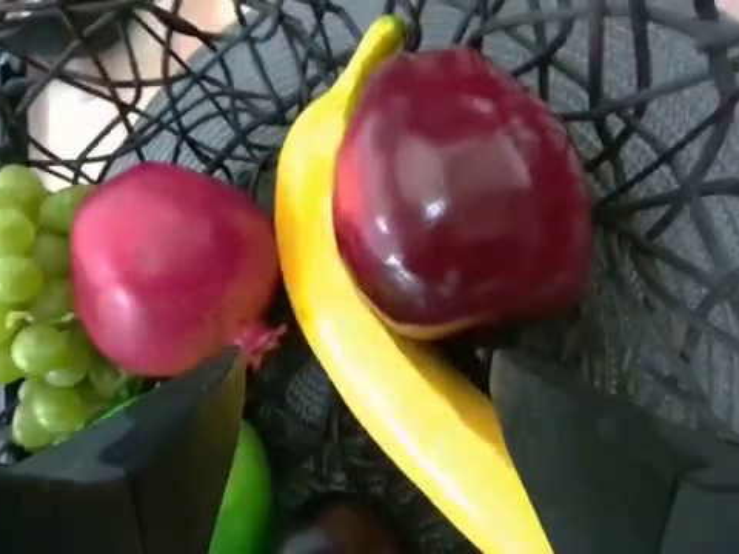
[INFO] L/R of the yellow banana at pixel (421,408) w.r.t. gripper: Right.
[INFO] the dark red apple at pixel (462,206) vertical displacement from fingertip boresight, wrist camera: 0.031 meters up.
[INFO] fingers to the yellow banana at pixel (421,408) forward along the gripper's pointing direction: 0.033 meters.
